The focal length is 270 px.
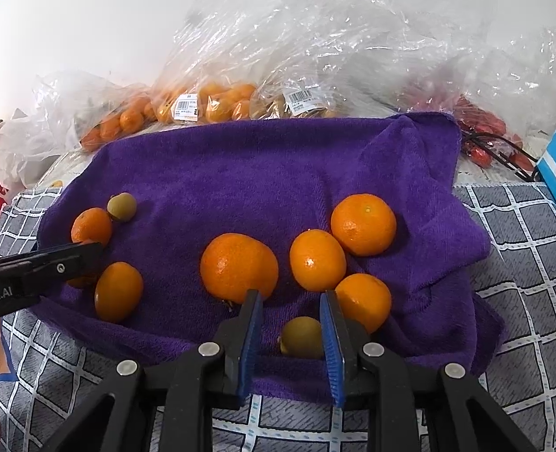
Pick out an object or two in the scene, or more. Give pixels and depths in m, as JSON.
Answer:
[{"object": "little greenish-yellow fruit", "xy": [301, 338], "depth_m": 0.117}]

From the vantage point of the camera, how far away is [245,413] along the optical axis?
0.384 ft

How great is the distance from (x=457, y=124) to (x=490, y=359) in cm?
20.1

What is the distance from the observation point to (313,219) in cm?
19.0

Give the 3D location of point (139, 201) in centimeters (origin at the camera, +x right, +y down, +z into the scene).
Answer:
(-13.3, -2.4, 23.7)

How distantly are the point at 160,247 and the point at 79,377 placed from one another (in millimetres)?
121

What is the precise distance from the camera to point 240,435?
108mm

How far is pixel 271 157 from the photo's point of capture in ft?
0.809

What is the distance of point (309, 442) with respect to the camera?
0.101m

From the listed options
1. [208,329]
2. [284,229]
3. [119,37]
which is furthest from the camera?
[119,37]

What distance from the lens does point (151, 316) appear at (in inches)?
6.15

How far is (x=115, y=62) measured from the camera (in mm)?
370

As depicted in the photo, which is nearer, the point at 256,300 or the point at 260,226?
the point at 256,300

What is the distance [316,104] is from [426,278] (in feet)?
0.706

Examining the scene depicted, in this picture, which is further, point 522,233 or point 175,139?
point 175,139

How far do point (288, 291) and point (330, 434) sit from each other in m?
0.086

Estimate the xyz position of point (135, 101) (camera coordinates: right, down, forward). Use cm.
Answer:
(-23.5, -20.3, 36.7)

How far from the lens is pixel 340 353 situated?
0.230 ft
